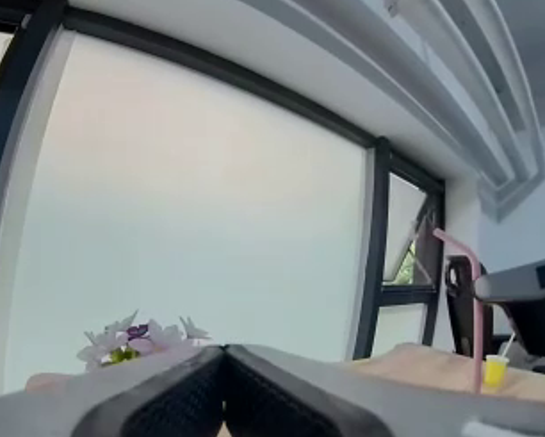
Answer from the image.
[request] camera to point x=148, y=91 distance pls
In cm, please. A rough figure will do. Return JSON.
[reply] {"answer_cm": 84}
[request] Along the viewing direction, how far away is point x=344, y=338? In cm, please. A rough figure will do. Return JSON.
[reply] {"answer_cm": 139}
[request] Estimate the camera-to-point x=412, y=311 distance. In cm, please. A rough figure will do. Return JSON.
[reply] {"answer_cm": 182}
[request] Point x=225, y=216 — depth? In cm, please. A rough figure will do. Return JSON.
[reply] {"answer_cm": 100}
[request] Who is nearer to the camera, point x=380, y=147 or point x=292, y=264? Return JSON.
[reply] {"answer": "point x=292, y=264"}
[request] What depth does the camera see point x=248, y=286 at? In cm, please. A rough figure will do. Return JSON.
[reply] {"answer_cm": 105}
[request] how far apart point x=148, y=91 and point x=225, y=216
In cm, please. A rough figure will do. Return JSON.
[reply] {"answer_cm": 54}
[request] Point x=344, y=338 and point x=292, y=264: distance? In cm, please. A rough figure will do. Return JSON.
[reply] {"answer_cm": 57}
